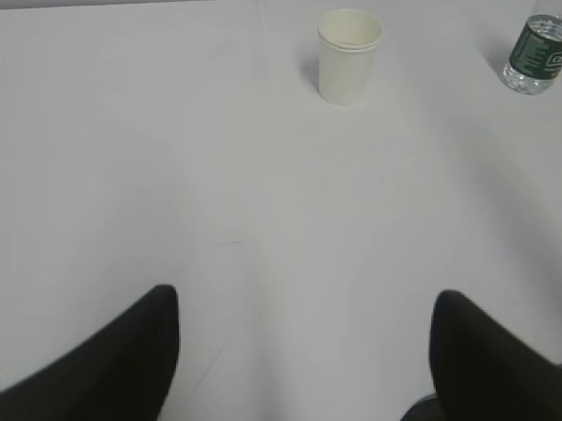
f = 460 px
to reach the paper cup the gripper should move how much each direction in its frame
Round it.
Right 5 cm; up 5 cm; forward 44 cm.
